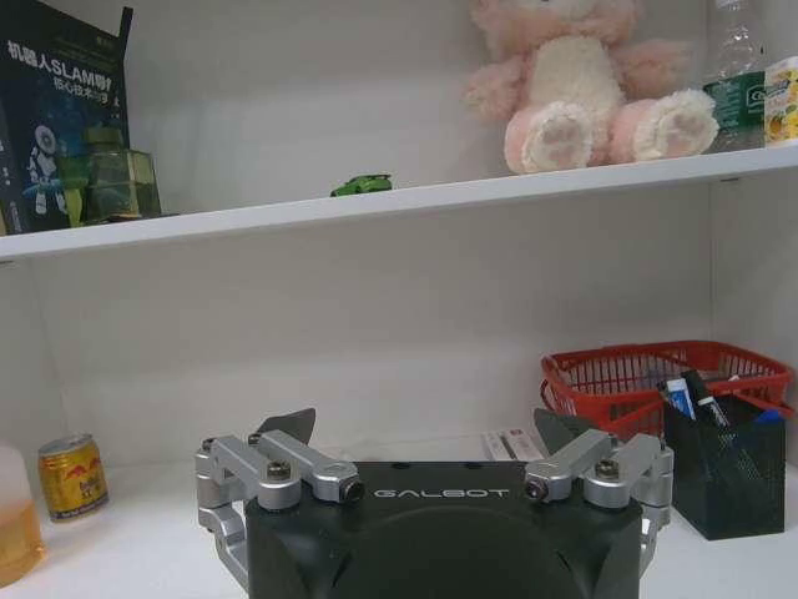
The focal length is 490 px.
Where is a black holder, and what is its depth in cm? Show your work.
Position in the image: (723, 468)
Endpoints: (721, 398), (736, 537)
Apparent size = sqrt((736 - 721)^2 + (537 - 398)^2) = 140 px
Actual size: about 12.8 cm
Depth = focal length * actual size / apparent size = 490 * 12.8 / 140 = 44.8 cm
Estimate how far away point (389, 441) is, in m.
0.722
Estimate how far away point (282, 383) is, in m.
0.716
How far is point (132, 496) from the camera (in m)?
0.646
